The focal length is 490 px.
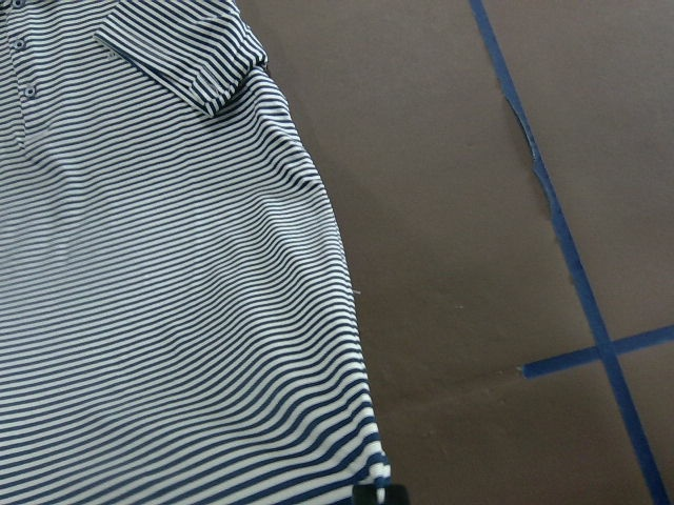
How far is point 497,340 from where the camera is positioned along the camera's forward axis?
1.136 feet

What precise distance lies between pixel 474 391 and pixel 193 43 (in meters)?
0.326

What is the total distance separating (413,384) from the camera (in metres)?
0.349

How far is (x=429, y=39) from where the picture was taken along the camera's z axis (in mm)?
400

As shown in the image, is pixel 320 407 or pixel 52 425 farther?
pixel 52 425

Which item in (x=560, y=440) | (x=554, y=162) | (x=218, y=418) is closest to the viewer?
(x=218, y=418)

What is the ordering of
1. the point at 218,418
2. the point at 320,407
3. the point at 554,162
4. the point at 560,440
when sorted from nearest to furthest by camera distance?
1. the point at 320,407
2. the point at 218,418
3. the point at 560,440
4. the point at 554,162

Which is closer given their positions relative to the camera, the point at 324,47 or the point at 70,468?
the point at 70,468

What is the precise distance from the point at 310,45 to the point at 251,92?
98 mm

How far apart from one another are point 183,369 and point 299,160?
0.497 ft

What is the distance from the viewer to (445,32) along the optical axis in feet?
1.309

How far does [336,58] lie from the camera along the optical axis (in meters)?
0.409

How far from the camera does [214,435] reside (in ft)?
0.865

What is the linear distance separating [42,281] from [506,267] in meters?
0.327

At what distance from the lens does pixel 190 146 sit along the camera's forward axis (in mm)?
353

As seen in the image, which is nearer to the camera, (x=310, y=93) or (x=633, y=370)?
(x=633, y=370)

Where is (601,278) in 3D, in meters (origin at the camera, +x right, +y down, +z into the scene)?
(0.186, 0.019, 0.344)

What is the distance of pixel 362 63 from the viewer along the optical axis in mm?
404

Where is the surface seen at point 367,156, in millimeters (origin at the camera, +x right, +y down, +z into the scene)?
(23, -76, 388)

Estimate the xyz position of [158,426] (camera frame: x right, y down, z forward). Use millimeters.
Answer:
(-101, 99, 274)

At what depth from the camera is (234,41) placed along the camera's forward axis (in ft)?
1.165

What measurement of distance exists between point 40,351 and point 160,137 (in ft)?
0.546

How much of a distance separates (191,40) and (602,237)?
335mm
